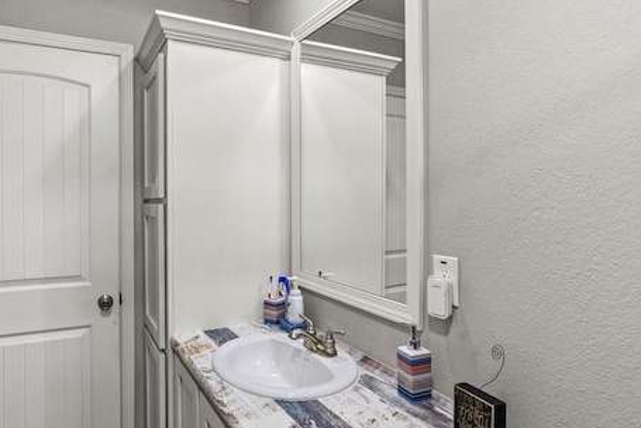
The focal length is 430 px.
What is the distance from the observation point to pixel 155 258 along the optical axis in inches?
67.4

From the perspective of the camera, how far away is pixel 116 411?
6.31 feet

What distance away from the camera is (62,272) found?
180cm

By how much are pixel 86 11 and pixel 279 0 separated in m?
0.89

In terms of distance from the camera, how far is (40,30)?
1.76 metres

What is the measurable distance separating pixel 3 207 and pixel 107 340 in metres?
0.74

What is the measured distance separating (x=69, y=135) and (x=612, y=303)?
1967 millimetres

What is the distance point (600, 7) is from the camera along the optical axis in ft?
2.83

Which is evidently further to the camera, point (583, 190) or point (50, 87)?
point (50, 87)

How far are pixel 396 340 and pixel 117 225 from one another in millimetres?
1352

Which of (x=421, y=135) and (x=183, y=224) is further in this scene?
(x=183, y=224)

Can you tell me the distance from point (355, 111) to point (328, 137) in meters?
0.16

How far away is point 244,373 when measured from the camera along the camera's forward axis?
1.43m

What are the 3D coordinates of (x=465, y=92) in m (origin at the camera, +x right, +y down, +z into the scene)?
(0.35, -0.30, 1.11)

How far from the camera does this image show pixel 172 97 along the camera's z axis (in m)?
1.55

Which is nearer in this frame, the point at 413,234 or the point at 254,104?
the point at 413,234

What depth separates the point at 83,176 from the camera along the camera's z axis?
1839 millimetres

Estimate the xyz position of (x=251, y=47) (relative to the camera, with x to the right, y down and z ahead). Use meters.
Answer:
(-0.28, -0.67, 1.70)

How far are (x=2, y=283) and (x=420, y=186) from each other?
173 cm

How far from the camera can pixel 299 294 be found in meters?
1.65

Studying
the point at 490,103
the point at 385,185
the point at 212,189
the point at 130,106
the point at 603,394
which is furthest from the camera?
the point at 130,106

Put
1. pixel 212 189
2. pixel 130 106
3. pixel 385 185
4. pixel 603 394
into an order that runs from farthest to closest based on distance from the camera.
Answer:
pixel 130 106 → pixel 212 189 → pixel 385 185 → pixel 603 394

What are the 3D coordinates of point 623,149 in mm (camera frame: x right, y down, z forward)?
(534, -115, 835)
